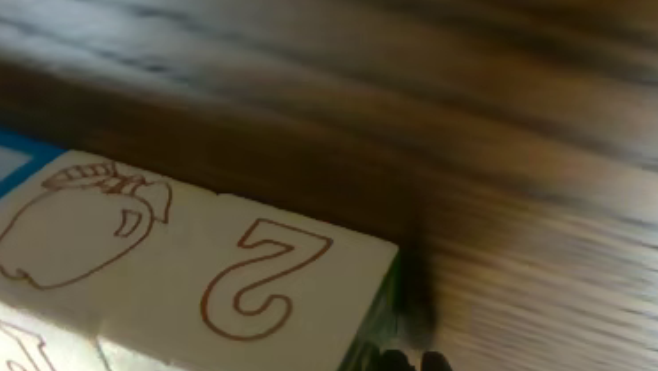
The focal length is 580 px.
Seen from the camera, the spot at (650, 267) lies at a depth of 70 mm.
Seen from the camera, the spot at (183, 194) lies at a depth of 96 mm.
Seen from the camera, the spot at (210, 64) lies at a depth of 82 mm.
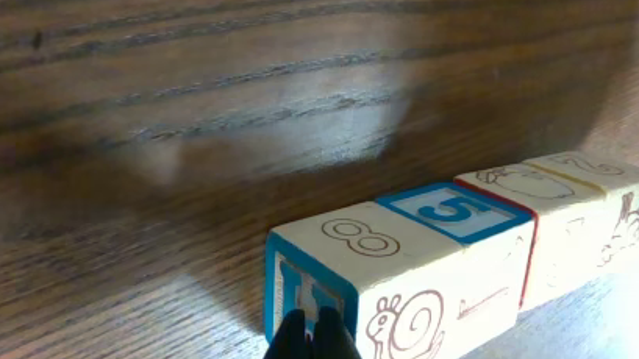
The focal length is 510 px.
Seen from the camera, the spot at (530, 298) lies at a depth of 131 mm.
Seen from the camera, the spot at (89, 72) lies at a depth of 81 mm.
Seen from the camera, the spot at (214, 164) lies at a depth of 101 mm.
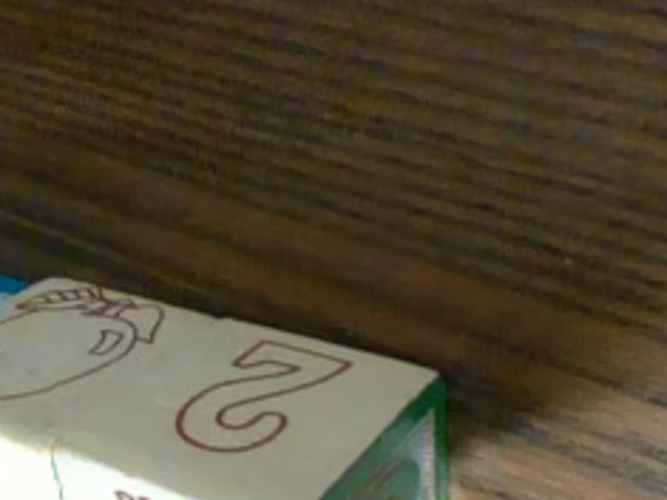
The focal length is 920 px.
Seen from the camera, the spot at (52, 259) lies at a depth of 133 mm.
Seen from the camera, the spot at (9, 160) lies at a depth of 129 mm.
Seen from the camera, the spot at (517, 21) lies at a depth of 83 mm.
